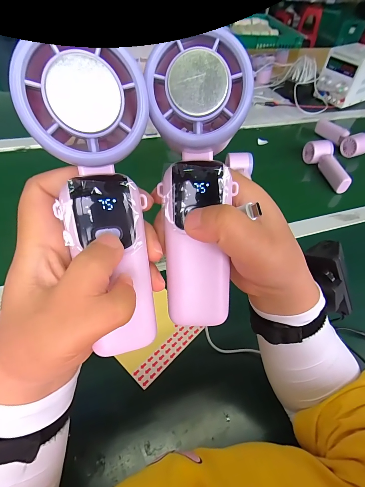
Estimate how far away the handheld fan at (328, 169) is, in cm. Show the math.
Endpoints: (307, 142), (350, 184)
True size ≈ 15.2 cm
Apparent size = √((350 - 307)² + (184 - 142)²) = 60 px
Focal length ≈ 270 px
Distance from the camera = focal length × true size / apparent size = 270 × 15.2 / 60 = 68.4 cm
